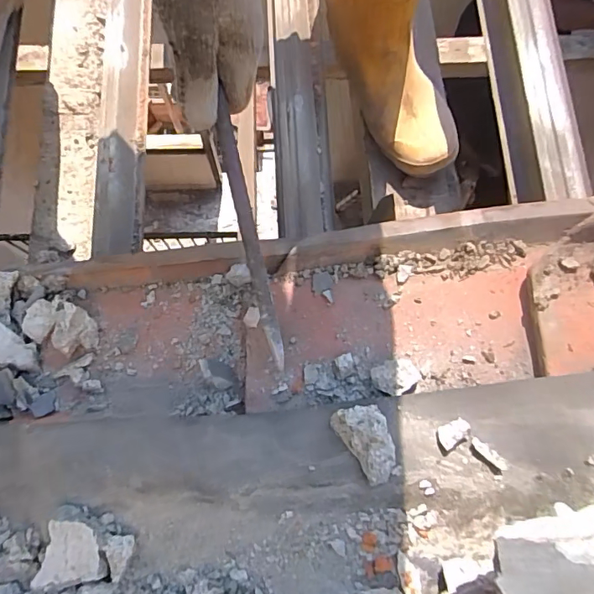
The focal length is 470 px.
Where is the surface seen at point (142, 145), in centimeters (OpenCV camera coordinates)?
(-19.0, -18.5, 57.4)

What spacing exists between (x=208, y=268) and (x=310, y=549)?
0.800 feet

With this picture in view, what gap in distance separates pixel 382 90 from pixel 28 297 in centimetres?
45.0

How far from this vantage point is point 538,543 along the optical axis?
0.649 ft

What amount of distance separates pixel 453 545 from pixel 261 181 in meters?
0.899

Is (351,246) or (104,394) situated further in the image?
(104,394)

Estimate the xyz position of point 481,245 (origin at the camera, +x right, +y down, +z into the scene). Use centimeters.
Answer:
(13.9, -3.9, 35.5)

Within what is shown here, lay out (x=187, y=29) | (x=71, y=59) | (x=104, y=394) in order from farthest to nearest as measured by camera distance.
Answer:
(x=71, y=59) → (x=104, y=394) → (x=187, y=29)

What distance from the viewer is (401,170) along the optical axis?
0.575 m

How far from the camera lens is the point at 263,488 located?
314 millimetres

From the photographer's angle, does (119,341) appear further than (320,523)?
Yes

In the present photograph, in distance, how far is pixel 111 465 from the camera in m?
0.345

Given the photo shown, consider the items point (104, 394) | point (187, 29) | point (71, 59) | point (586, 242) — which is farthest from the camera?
point (71, 59)

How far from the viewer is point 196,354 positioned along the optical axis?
41.2cm

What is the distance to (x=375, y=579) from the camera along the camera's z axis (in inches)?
11.55

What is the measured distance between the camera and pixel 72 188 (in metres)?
0.748

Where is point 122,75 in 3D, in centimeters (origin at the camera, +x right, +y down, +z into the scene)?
(-21.2, -26.8, 57.0)

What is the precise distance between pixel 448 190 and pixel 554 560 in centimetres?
46.9

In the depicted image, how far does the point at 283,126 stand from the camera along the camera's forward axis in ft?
1.569

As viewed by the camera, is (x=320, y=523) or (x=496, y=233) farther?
(x=496, y=233)

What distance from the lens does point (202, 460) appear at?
332 millimetres

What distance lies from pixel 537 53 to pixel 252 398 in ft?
1.252

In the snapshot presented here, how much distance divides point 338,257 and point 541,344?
16.0cm
